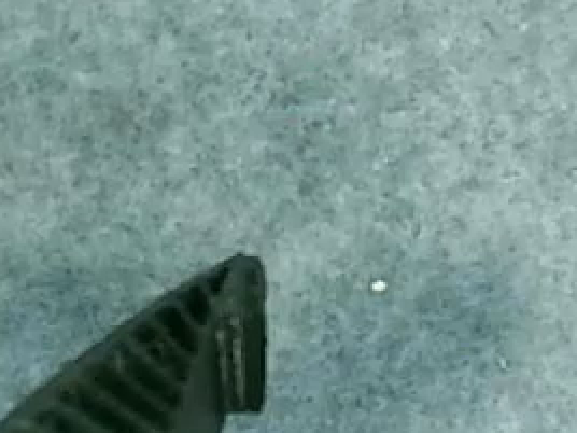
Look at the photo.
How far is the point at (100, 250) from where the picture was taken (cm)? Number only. 15.9
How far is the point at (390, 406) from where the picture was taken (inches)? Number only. 6.1
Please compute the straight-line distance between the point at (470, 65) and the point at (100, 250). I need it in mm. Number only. 67
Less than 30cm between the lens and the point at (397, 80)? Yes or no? Yes
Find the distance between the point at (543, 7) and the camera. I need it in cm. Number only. 15.6
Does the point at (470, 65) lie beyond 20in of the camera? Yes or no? No
